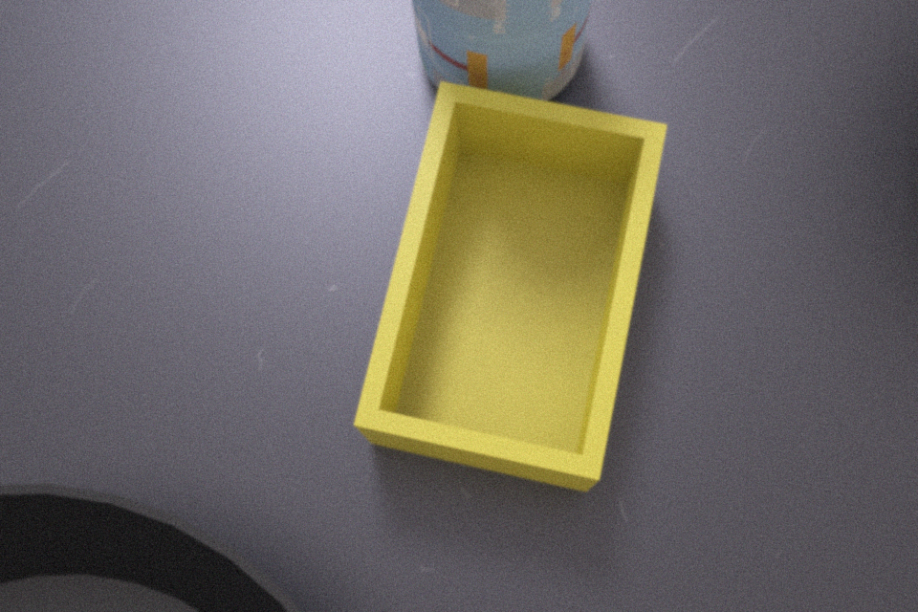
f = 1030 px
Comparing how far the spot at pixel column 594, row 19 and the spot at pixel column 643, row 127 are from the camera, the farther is the spot at pixel column 594, row 19.
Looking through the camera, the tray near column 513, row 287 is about 0.370 m away.
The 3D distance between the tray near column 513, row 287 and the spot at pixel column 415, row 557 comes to 0.100 m.
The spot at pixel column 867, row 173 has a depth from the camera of 0.380 m.
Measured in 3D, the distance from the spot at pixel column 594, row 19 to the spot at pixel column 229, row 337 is 0.184 m.
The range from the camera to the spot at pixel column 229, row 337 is 0.372 m.
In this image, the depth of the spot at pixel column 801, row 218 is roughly 0.376 m.
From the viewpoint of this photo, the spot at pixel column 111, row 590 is 0.347 m away.
